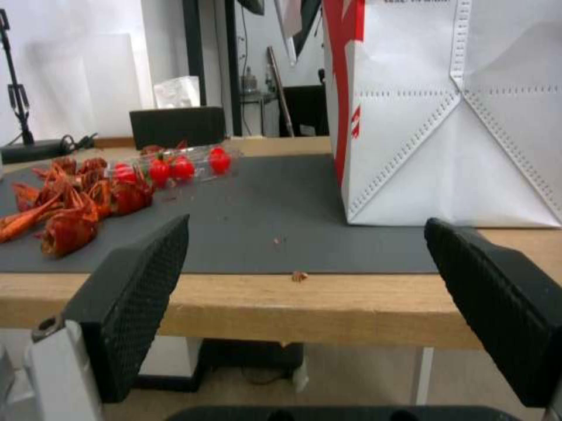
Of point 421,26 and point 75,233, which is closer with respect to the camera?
point 421,26

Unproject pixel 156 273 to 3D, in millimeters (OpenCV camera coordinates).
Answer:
(-40, 14, 90)

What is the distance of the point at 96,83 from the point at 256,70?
2080 millimetres

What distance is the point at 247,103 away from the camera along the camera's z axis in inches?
72.17

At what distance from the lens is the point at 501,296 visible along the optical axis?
0.079 m

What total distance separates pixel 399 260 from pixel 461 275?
0.451 ft

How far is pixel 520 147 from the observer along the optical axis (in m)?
0.249

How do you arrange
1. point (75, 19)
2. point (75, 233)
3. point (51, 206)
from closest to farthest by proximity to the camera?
point (75, 233)
point (51, 206)
point (75, 19)

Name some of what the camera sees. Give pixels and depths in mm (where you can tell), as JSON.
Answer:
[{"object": "takeout bag", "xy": [456, 117], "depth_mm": 253}, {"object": "clear plastic tray", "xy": [175, 166]}]

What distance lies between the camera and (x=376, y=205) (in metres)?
0.278

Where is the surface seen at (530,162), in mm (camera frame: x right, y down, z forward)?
(220, -34, 250)

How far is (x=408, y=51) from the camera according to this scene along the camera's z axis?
9.61 inches

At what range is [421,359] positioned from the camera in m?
0.909

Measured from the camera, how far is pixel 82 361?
63 millimetres

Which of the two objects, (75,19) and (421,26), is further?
(75,19)

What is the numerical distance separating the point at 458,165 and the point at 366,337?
0.525 feet

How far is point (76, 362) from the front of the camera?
2.40 inches

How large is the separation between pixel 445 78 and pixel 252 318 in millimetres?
223
